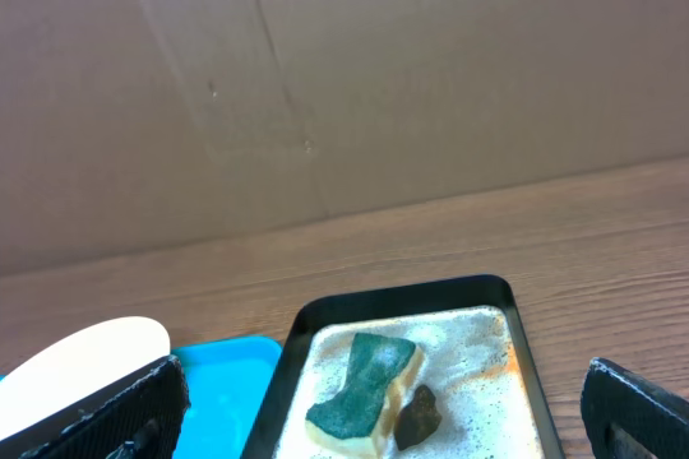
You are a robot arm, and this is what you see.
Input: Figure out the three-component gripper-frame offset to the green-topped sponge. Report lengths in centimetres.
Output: left 2.1 cm / down 15.3 cm / forward 11.8 cm
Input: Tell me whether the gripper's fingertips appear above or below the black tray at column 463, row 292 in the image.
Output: below
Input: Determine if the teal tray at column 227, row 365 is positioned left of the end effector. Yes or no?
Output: yes
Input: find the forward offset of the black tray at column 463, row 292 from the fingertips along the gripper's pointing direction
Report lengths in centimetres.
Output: 23.8 cm
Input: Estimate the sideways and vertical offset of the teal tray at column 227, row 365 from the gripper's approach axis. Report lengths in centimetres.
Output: left 14.6 cm / down 20.8 cm
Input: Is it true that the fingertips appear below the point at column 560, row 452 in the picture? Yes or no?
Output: no
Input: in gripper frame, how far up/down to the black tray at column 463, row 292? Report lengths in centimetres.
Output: down 13.3 cm
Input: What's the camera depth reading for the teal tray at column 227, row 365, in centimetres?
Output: 38.8 cm
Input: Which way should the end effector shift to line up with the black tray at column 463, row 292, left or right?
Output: right
